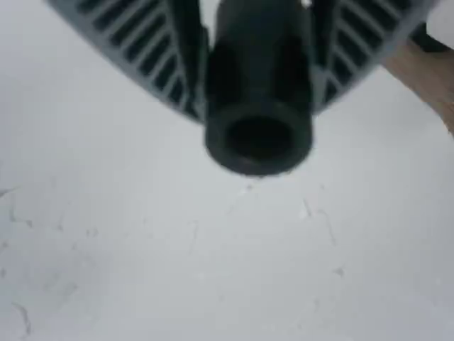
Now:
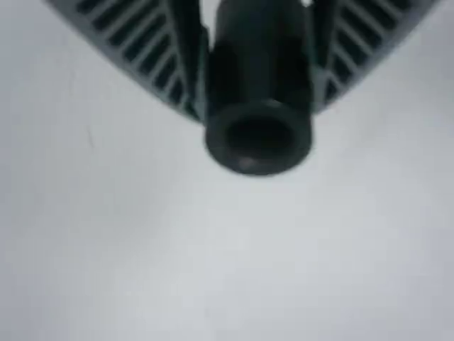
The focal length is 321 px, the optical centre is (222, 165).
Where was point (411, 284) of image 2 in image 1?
[441, 169]
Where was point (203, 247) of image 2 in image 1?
[181, 143]
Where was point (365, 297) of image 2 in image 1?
[379, 186]
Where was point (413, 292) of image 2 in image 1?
[443, 178]
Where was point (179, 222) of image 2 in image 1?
[148, 116]
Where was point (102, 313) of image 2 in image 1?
[92, 212]
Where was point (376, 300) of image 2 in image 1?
[393, 189]
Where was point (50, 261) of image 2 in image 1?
[26, 166]
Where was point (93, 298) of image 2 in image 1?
[79, 198]
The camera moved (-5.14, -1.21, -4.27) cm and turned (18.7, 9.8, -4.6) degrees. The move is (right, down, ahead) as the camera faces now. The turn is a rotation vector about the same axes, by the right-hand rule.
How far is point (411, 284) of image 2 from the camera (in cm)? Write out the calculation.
Same point in image 1: (441, 169)
Lens distortion: small
Without the rotation = (441, 169) rotated by (-18.7, -9.8, 4.6) degrees = (374, 288)
Shift in x = 374 - 411 = -37 px
Pixels from centre = 374 - 222 = 152 px
Depth = (focal length * move right - pixels from centre * move ahead) / shift = (321 * (-5.14) - 152 * (-4.27)) / (-37) = (-1649.94 - (-649.04)) / (-37) = -1000.9 / (-37) = 27.1 cm
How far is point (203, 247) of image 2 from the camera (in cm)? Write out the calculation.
Same point in image 1: (181, 143)
Lens distortion: small
Without the rotation = (181, 143) rotated by (-18.7, -9.8, 4.6) degrees = (118, 245)
Shift in x = 118 - 203 = -85 px
Pixels from centre = 118 - 222 = -104 px
Depth = (focal length * move right - pixels from centre * move ahead) / shift = (321 * (-5.14) - (-104) * (-4.27)) / (-85) = (-1649.94 - 444.08) / (-85) = -2094.02 / (-85) = 24.6 cm
